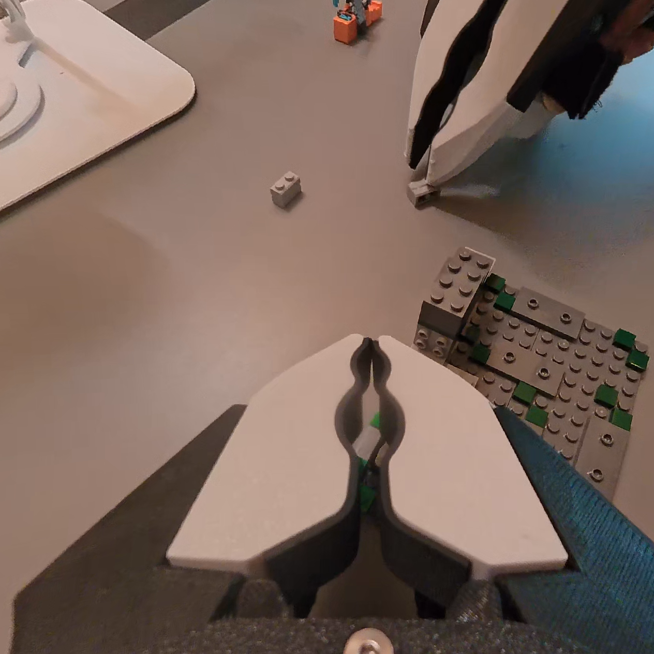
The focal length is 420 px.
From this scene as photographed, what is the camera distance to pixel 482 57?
0.21 metres

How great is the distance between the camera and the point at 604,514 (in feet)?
0.21

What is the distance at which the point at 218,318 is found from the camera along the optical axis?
0.672 ft

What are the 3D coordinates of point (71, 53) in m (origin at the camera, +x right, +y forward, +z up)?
(-0.160, 0.312, 0.172)

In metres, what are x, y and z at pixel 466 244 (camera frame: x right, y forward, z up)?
(0.076, 0.218, 0.042)

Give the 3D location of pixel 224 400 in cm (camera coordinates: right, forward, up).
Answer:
(-4.2, 18.3, -3.3)

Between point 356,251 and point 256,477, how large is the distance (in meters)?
0.16

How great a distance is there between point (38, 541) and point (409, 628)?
166 millimetres

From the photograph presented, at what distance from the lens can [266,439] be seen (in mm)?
85

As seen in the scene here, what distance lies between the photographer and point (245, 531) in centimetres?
6.6

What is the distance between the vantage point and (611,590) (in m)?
0.05

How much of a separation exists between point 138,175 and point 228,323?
0.370 ft

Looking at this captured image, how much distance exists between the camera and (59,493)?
0.17 meters

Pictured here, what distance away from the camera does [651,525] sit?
0.462 feet

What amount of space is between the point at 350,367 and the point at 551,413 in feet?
0.36

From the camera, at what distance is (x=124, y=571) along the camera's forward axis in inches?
2.43

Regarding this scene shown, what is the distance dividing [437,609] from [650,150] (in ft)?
0.94
